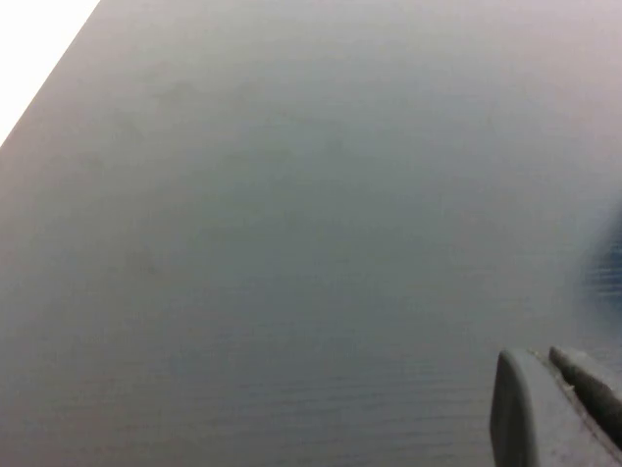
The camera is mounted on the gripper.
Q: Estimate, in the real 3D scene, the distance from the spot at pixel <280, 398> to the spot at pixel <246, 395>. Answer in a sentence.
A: The direct distance between the spot at pixel <280, 398> and the spot at pixel <246, 395> works out to 10 mm.
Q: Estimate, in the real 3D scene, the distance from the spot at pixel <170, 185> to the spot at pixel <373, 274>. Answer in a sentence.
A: The direct distance between the spot at pixel <170, 185> and the spot at pixel <373, 274> works out to 108 mm.
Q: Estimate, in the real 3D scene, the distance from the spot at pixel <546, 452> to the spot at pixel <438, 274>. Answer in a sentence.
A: The direct distance between the spot at pixel <546, 452> and the spot at pixel <438, 274> works out to 145 mm.
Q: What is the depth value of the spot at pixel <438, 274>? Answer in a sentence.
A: Seen from the camera, the spot at pixel <438, 274> lies at a depth of 222 mm.
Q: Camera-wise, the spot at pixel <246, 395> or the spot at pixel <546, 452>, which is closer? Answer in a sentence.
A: The nearer to the camera, of the spot at pixel <246, 395> and the spot at pixel <546, 452>, is the spot at pixel <546, 452>.
